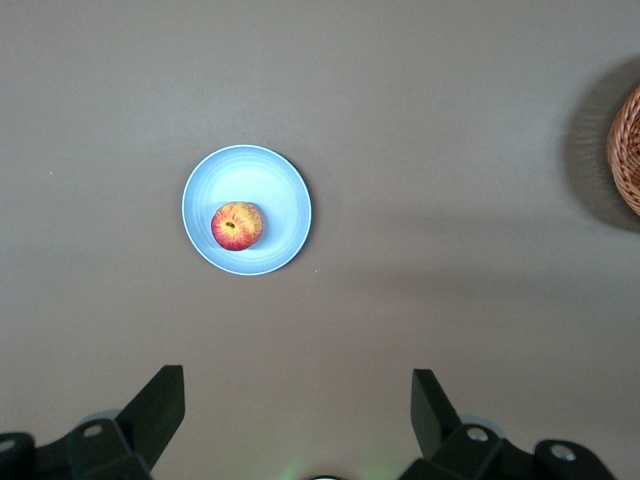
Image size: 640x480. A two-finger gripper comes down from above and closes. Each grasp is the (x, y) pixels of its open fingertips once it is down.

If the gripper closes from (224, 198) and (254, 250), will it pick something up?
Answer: Yes

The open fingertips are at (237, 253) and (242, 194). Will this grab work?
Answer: Yes

